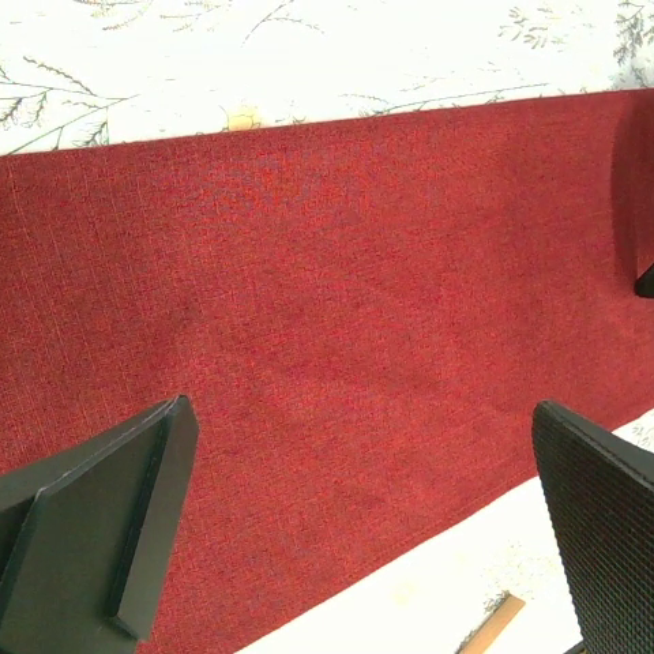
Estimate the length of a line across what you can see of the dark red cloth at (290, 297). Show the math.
True size ~ 24.6 cm
Edge pixels: (272, 129), (323, 599)
Size in pixels = sqrt((323 - 272)**2 + (599 - 129)**2) = 473 px
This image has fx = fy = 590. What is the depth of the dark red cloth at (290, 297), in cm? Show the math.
Distance from the camera = focal length * true size / size in pixels = 590 * 24.6 / 473 = 30.7 cm
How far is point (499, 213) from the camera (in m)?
0.365
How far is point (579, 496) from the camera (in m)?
0.115
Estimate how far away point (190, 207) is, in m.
0.262
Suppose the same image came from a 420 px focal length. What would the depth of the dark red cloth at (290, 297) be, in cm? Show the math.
Distance from the camera = focal length * true size / size in pixels = 420 * 24.6 / 473 = 21.8 cm
